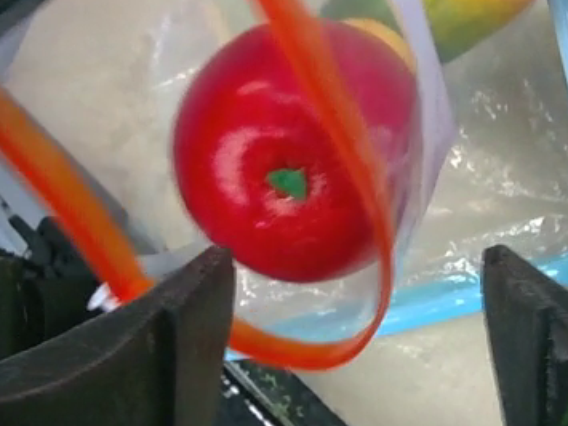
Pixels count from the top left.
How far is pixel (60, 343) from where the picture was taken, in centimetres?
9.5

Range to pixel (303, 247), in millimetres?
179

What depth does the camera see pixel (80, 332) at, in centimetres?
9.9

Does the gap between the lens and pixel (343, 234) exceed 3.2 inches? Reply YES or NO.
YES

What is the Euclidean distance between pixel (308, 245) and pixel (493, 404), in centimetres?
21.5

